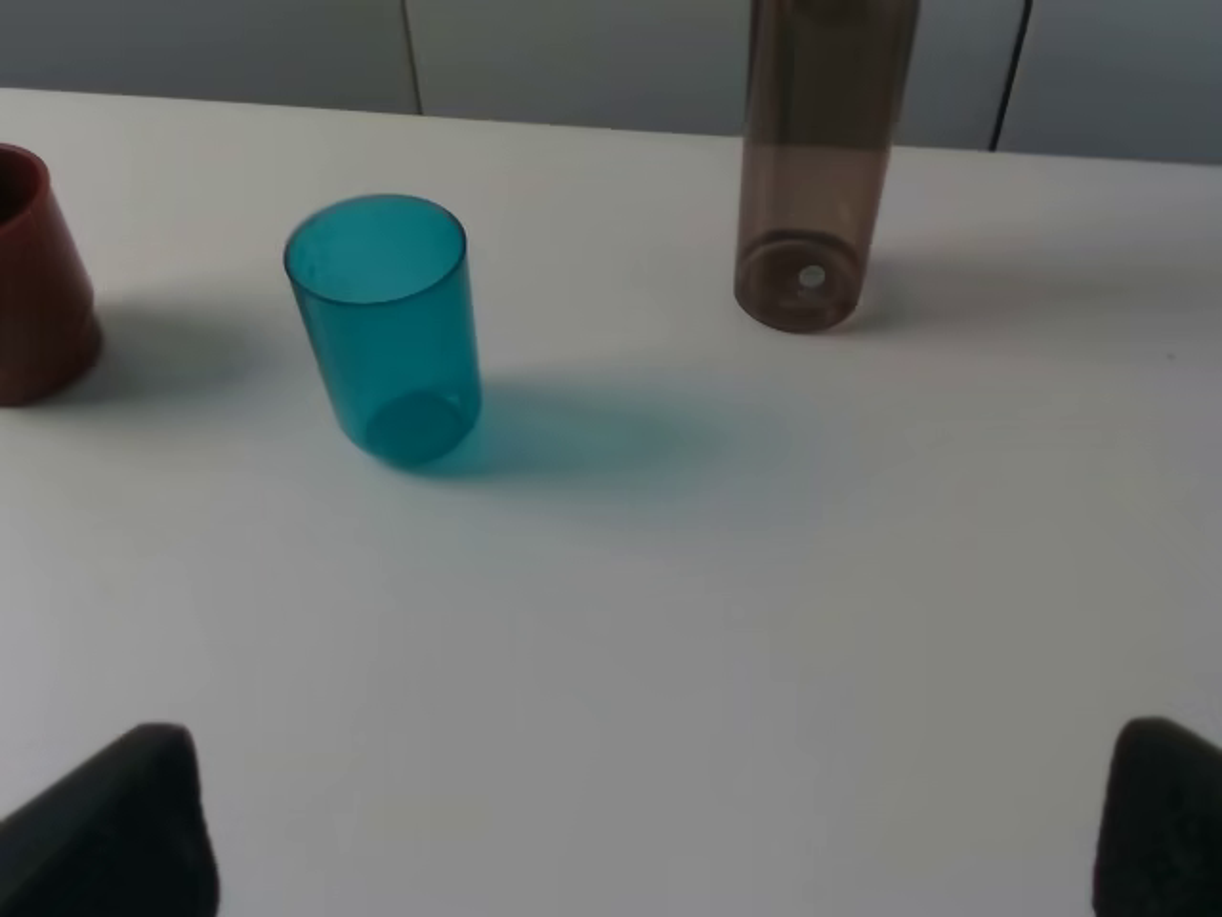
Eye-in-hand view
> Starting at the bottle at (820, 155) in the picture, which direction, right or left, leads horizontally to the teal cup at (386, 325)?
left
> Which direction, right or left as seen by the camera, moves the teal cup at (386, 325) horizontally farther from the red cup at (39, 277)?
right
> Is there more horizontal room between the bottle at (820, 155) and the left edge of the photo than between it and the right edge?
yes
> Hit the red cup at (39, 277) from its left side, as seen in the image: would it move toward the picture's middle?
yes
